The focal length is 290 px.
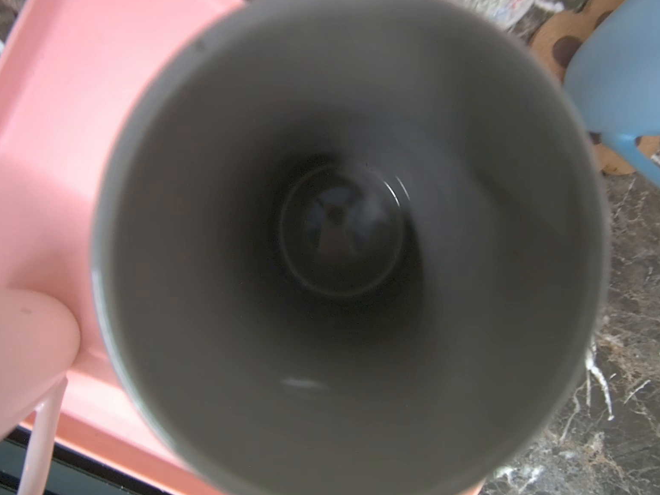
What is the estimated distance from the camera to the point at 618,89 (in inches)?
5.73

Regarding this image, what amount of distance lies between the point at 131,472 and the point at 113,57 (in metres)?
0.24

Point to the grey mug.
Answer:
(345, 238)

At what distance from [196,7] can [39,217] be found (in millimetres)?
150

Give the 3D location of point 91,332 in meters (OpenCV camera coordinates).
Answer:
(-0.150, 0.050, 0.198)

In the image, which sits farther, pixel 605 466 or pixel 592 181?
pixel 605 466

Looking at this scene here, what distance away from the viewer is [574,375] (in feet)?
0.15

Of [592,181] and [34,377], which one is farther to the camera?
[34,377]

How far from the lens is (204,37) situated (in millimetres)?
44

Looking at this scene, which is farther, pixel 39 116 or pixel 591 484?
pixel 591 484

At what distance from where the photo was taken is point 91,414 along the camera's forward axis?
204mm

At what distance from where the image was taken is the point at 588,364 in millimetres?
210

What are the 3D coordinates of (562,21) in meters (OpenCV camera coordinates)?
(0.157, -0.142, 0.178)

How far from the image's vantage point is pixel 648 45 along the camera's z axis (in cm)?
12.4

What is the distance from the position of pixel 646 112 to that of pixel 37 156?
0.34 meters

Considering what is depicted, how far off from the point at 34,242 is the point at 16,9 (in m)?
0.12

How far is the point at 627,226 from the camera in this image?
0.652ft

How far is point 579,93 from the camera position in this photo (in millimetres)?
172
